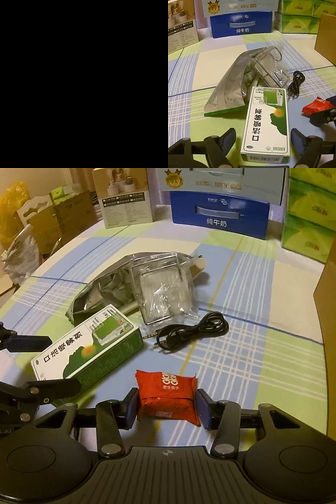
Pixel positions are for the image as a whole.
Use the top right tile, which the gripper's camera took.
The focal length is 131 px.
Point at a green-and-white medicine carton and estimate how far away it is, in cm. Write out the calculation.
Location: (267, 120)
Edge pixels: (245, 123), (288, 126)
Apparent size = √((288 - 245)² + (126 - 123)²) = 43 px
Physical size ≈ 5.5 cm
Distance from the camera = focal length × physical size / apparent size = 131 × 5.5 / 43 = 16.8 cm
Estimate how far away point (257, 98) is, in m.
0.19
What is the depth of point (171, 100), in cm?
21.9
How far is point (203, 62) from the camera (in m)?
0.31
